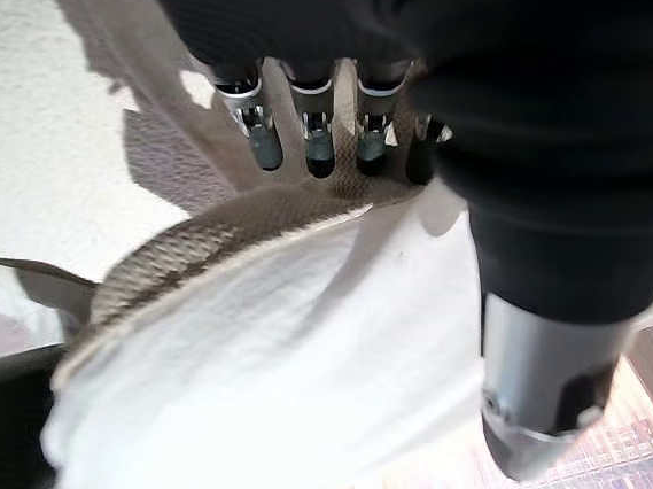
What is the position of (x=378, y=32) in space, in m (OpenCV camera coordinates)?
(0.009, -0.038, 0.066)

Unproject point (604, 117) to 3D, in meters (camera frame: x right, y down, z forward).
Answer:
(0.037, -0.017, 0.049)

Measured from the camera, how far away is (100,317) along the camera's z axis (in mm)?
119

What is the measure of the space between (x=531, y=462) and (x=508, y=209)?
0.236 ft

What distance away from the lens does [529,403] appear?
0.082 metres

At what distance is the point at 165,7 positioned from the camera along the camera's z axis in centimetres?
7.3

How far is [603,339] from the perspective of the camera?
0.068 metres

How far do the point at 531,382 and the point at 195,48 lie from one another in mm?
107

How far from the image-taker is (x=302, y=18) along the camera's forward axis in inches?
2.69

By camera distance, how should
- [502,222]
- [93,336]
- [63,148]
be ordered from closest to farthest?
[502,222] → [93,336] → [63,148]

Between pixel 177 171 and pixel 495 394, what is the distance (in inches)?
13.01

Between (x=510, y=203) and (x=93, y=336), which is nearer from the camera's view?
(x=510, y=203)

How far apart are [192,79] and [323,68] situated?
0.206 metres

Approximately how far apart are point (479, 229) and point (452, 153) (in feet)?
0.052

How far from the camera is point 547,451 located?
0.285ft

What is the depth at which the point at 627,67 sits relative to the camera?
45 millimetres

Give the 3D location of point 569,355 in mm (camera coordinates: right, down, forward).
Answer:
(49, 22, 72)

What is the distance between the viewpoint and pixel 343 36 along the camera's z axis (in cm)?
7.1

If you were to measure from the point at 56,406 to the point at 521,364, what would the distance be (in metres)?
0.159

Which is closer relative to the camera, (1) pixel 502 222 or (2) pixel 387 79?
(1) pixel 502 222

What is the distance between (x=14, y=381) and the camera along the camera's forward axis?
13.7 cm

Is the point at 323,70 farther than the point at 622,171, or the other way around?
the point at 323,70

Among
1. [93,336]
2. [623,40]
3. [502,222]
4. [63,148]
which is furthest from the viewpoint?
[63,148]
